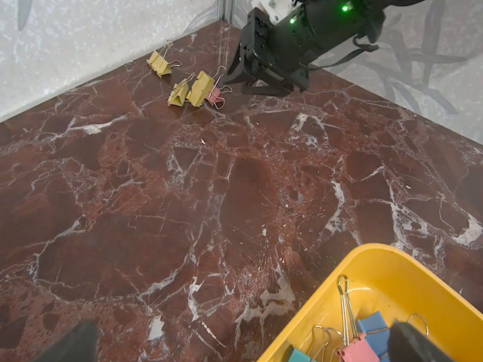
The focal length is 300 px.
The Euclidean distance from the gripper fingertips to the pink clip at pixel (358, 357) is 0.224 metres.
